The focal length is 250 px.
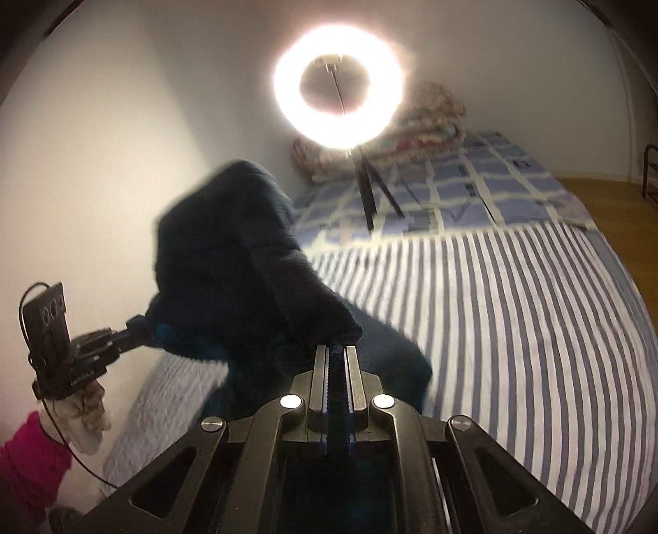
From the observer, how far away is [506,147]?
762 millimetres

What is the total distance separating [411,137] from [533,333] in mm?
885

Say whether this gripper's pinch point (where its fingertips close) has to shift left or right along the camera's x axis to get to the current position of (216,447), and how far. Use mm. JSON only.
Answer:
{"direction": "left", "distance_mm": 32}

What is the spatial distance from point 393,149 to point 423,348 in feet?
2.869

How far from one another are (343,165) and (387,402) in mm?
1099

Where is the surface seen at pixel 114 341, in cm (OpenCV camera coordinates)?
(-37.2, 10.9, 31.4)

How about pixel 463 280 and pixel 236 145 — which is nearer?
pixel 463 280

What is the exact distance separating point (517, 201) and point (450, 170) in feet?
1.050

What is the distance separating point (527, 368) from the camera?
215mm

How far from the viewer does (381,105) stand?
0.541m

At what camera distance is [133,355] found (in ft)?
1.636

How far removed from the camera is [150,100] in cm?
47.4

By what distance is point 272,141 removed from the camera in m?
0.968

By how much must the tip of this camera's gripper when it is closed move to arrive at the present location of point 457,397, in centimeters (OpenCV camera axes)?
(14.7, 9.8, 10.6)

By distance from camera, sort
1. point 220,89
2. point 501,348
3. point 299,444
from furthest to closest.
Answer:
point 220,89, point 501,348, point 299,444

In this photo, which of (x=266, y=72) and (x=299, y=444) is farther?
(x=266, y=72)

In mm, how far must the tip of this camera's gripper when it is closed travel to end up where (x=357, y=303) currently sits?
299

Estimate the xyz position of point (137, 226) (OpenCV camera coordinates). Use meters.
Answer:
(-0.509, -0.143, 0.531)

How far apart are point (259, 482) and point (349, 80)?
754 mm

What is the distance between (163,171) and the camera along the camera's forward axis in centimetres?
57.9

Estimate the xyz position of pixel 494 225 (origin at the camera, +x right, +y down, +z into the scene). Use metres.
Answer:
(0.354, -0.113, 0.435)

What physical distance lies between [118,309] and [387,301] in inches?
25.08

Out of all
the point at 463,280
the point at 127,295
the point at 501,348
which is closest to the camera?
the point at 501,348

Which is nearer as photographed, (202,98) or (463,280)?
(463,280)

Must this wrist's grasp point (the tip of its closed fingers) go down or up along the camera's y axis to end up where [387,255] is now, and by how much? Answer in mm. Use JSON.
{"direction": "up", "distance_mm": 85}

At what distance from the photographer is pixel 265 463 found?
4.9cm

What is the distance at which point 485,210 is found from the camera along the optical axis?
48.6cm
